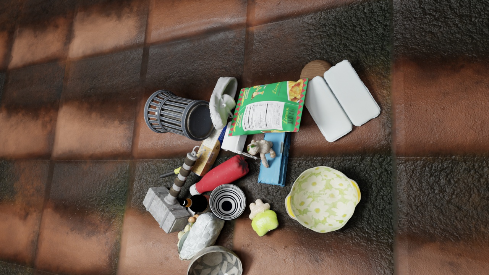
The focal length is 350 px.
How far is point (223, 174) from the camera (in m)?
1.179
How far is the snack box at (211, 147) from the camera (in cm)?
126.1
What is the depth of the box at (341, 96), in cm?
109.3
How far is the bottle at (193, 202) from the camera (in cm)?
116.5
